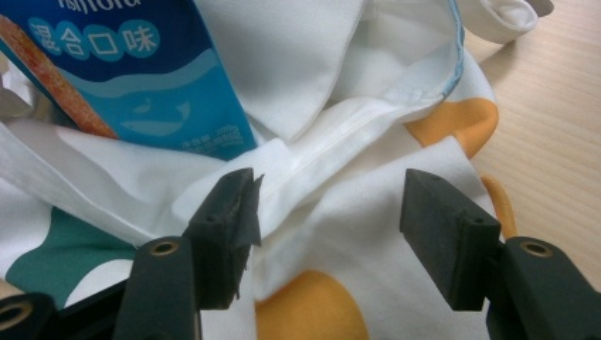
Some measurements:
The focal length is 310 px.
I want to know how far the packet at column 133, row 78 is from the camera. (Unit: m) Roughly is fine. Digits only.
0.14
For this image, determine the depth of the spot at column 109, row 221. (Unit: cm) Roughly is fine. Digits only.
15
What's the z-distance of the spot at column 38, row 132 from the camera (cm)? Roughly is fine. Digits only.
16
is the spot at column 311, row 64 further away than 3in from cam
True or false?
true
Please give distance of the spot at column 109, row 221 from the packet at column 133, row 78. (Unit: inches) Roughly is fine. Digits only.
3
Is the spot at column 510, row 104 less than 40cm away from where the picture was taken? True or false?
true
